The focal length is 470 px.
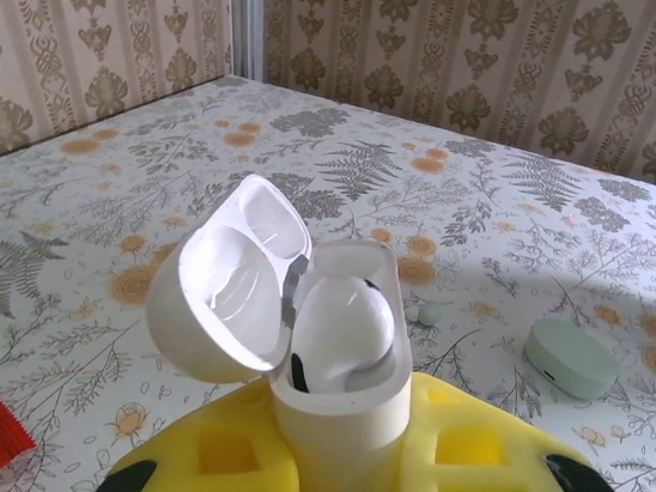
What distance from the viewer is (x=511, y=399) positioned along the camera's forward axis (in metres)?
0.30

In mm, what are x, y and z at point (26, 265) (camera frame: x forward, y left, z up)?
(369, 236, -15)

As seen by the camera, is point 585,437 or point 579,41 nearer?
point 585,437

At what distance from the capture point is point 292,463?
2.49 inches

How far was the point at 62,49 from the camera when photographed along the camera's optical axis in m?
0.54

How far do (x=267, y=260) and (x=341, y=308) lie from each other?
20 mm

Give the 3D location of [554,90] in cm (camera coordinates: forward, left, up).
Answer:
(63.4, -31.8, 21.8)

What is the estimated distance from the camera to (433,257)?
1.376ft

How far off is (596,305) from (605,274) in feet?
0.17

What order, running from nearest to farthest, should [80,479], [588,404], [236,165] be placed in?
[80,479]
[588,404]
[236,165]

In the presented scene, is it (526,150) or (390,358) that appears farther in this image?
(526,150)

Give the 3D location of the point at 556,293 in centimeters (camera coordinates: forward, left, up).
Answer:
(39.3, -19.5, -4.1)

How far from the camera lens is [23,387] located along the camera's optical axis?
0.927ft

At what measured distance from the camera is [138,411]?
27.6 centimetres

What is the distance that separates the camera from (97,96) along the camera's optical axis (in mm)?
604

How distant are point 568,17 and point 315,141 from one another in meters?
0.37

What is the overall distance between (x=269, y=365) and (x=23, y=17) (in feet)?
1.95

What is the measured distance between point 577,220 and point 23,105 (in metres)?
0.63

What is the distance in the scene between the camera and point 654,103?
58.6 centimetres

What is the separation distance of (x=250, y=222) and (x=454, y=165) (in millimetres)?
528

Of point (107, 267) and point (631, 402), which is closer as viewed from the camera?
point (631, 402)

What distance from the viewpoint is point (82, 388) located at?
0.935 ft

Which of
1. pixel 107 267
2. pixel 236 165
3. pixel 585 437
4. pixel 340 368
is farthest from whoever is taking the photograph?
pixel 236 165
